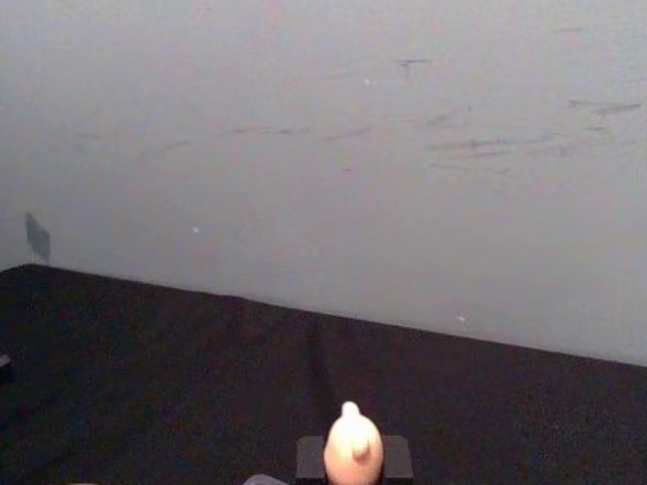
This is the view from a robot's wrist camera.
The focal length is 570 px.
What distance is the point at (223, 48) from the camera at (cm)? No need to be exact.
Maybe 47 cm.
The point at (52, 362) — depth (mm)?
It's roughly 577 mm from the lens.
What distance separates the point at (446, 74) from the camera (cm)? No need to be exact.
Its depth is about 38 cm.
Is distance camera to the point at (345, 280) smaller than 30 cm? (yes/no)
No.
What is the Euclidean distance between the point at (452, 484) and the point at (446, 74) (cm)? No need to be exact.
That's roughly 27 cm.
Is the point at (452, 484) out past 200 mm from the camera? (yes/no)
Yes.
